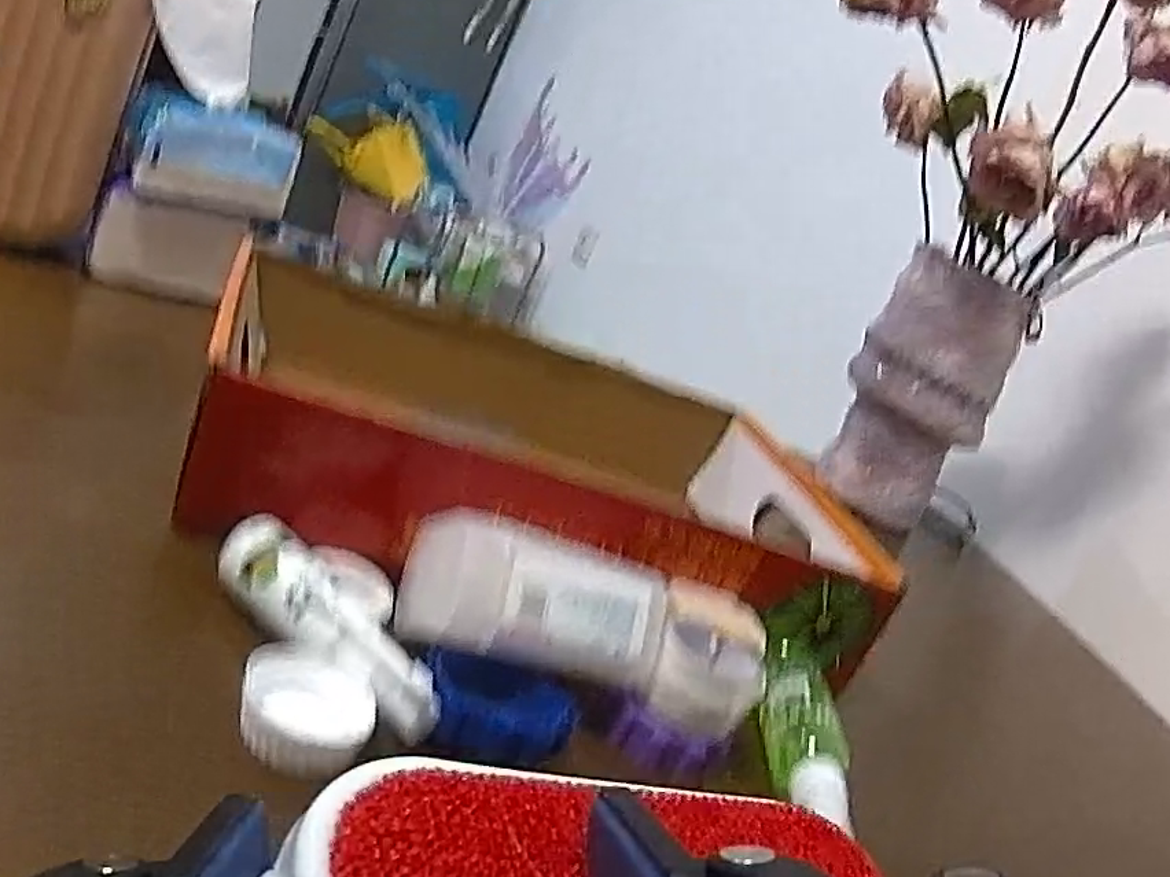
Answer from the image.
- Locate the red box with one point. (Use can't see it if it's out of view.)
- (440, 472)
- Point to a white bottle, then give the depth in millimeters. (Use can't see it if it's out of view.)
- (551, 596), 345 millimeters
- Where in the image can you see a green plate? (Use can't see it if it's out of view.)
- can't see it
- Find a white cap. Give the pixel, then the depth in millimeters. (Use can't see it if it's out of view.)
- (301, 707), 297 millimeters
